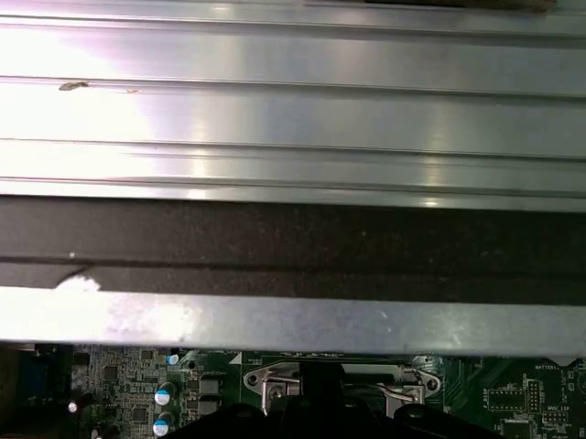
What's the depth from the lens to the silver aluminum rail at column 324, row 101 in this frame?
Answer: Roughly 9.0 in.
